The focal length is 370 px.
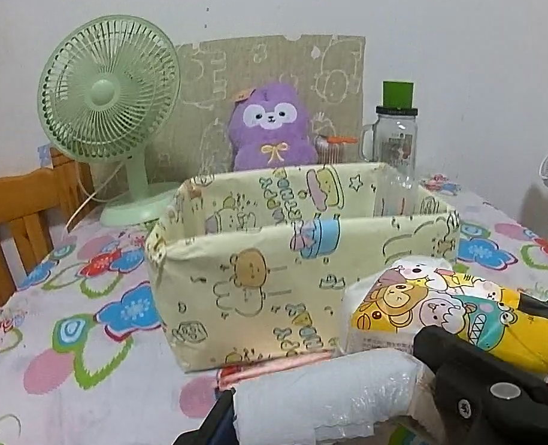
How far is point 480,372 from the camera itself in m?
0.07

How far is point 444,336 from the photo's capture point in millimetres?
90

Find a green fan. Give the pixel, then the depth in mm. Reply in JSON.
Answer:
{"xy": [110, 92], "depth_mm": 447}

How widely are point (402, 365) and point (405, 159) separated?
560 millimetres

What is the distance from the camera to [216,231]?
354 mm

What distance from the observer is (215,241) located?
0.656 ft

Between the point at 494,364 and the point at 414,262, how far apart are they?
64 mm

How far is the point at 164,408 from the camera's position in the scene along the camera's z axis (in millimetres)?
212

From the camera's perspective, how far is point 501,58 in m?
0.66

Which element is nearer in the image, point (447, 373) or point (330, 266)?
point (447, 373)

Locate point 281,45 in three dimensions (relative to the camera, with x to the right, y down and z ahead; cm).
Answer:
(-0.2, -34.2, 65.5)

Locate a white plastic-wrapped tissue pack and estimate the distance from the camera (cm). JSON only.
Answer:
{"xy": [302, 415], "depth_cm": 8.2}

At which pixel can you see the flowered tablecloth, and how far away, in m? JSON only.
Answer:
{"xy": [69, 396], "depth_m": 0.226}

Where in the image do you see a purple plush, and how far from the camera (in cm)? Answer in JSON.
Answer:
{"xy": [269, 127], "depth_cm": 60.2}

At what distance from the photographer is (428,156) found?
0.74 metres

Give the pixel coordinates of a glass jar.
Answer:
(397, 133)

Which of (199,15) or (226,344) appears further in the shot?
(199,15)

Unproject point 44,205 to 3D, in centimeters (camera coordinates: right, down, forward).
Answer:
(-49.5, -6.3, 68.0)

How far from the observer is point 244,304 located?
21.6cm

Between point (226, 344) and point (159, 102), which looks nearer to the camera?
point (226, 344)

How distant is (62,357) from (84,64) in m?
0.38

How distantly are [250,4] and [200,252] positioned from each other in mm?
607
